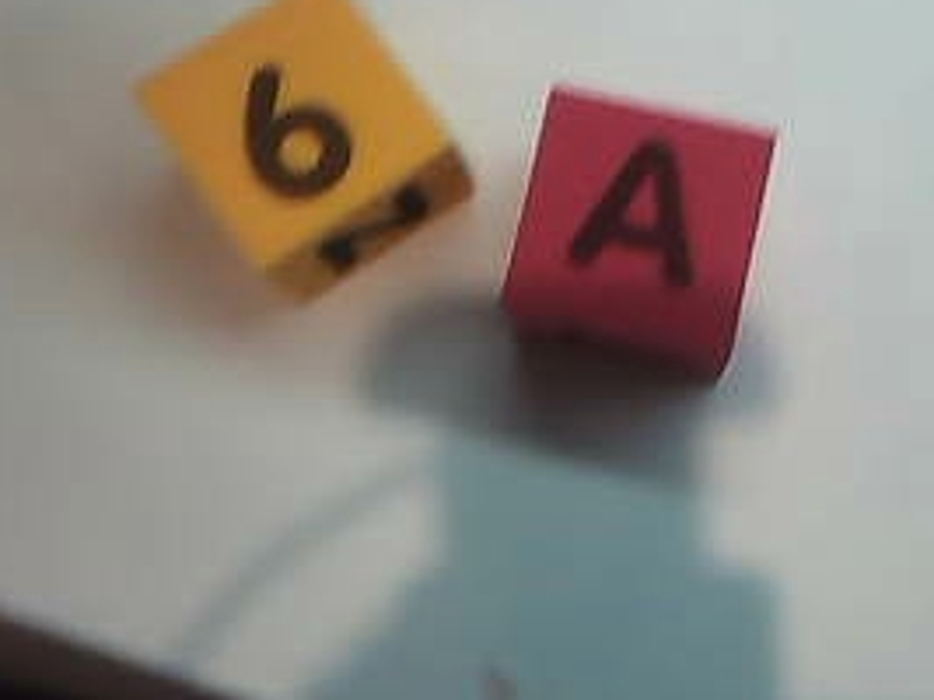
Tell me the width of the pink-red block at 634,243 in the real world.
Around 4.8 centimeters, I'd say.
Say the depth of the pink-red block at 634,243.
Roughly 33.7 centimeters from the viewpoint.
